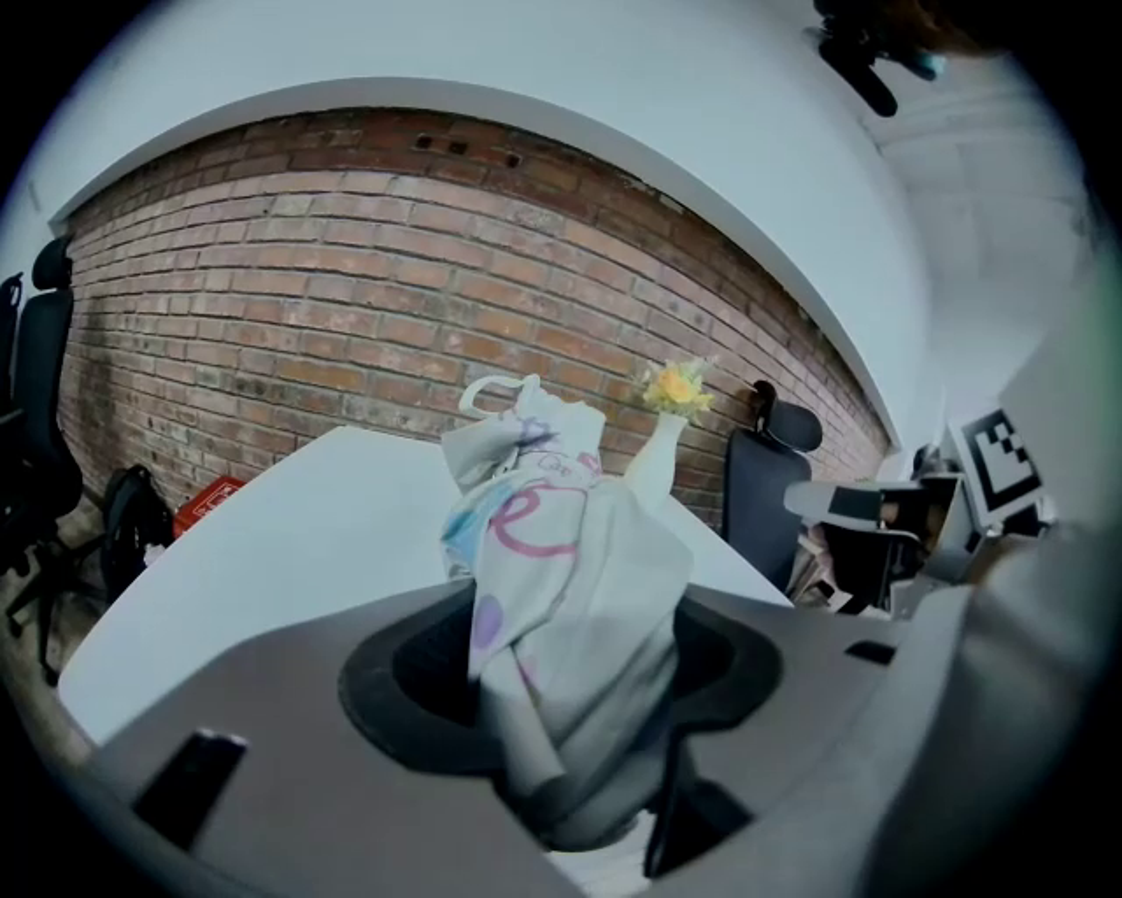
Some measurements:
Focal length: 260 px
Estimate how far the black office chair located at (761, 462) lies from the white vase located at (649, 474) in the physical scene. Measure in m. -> Somewhere around 0.395 metres.
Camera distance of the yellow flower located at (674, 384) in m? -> 0.424 metres.
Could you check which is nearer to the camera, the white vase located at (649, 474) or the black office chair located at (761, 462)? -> Pretty sure it's the white vase.
